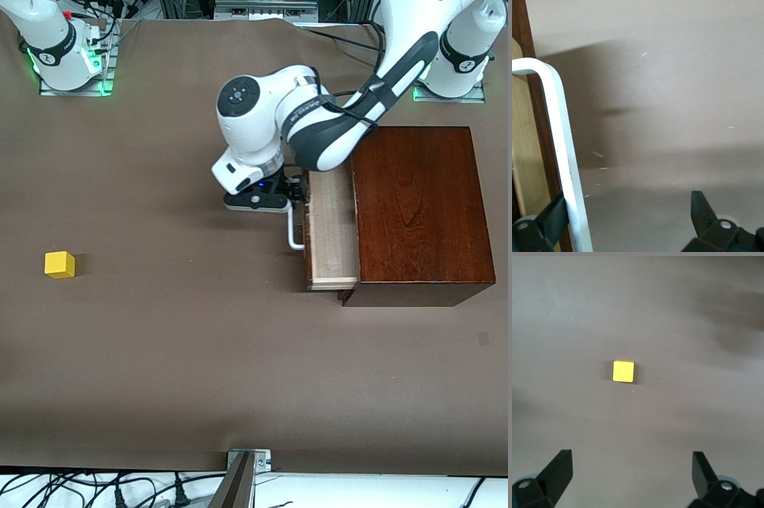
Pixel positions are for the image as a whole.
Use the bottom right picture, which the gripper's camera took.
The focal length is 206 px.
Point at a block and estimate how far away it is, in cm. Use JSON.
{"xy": [623, 370], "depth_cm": 50.9}
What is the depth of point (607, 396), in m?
0.57
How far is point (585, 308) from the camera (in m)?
0.53
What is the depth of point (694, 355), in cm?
56.1
